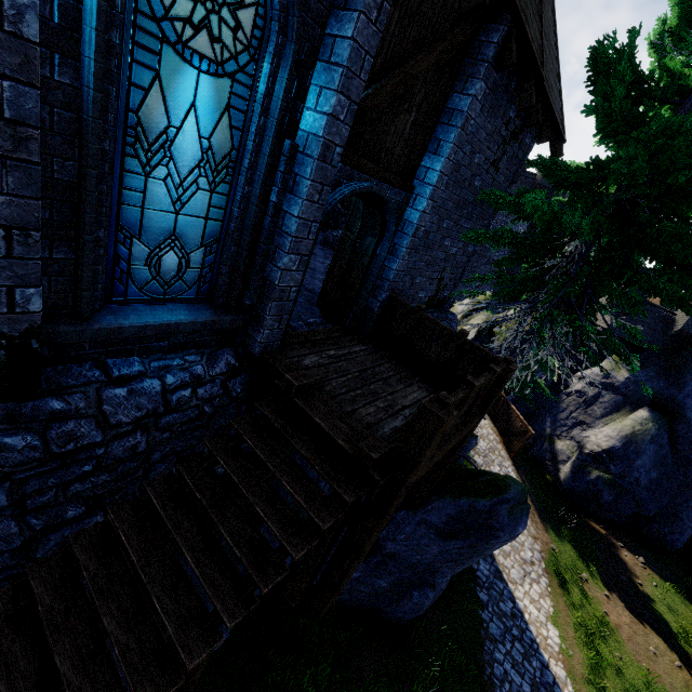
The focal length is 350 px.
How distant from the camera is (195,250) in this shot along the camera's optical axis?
4.28 meters

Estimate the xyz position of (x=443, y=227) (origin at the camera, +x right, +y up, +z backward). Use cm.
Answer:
(241, 292, -853)

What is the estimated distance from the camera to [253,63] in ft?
11.9

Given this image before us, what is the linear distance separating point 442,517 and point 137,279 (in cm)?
716

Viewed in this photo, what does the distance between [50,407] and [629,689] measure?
18215 millimetres

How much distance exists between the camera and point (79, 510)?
13.5 feet

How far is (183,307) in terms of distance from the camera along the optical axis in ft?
14.9

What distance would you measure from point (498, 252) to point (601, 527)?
81.1 ft

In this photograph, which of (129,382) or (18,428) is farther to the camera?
(129,382)

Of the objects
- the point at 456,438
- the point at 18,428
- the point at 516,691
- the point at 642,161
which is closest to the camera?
the point at 18,428

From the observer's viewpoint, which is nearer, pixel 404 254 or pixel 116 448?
pixel 116 448

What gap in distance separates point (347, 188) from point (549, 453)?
73.1 feet

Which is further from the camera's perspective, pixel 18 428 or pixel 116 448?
pixel 116 448

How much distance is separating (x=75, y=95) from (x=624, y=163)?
26.5 ft

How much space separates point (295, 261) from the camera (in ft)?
16.1

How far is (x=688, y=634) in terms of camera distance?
45.8 feet

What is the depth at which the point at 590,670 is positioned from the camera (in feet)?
37.7

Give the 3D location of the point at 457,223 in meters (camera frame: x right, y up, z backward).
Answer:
(2.90, 3.18, -8.96)

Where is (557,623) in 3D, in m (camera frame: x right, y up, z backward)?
(7.67, -10.07, -12.56)

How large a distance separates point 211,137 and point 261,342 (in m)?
2.71

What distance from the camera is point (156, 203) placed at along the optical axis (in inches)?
145

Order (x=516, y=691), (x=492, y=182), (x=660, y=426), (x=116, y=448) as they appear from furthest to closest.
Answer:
(x=660, y=426) > (x=516, y=691) > (x=492, y=182) > (x=116, y=448)

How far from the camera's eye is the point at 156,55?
304cm
